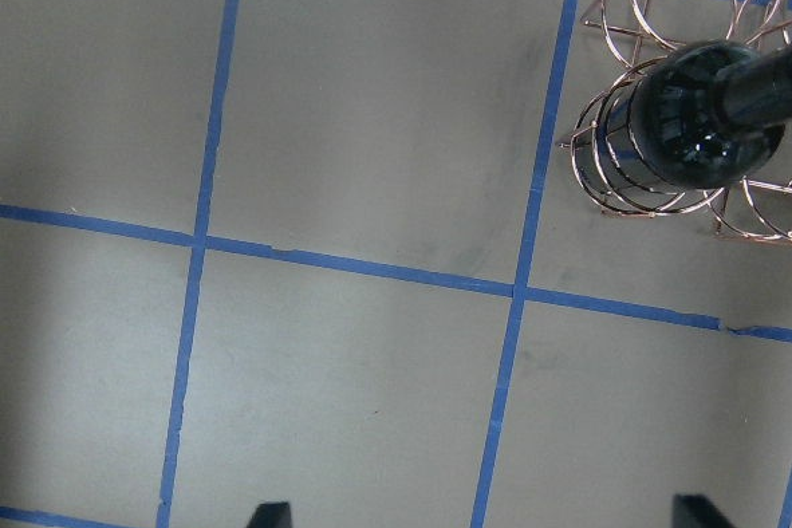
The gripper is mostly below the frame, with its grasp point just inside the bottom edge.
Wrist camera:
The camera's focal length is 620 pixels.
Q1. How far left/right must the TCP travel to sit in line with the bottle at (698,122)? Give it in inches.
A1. Estimate: 4.3 in right.

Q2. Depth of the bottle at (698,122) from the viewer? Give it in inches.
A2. It's about 11.2 in away.

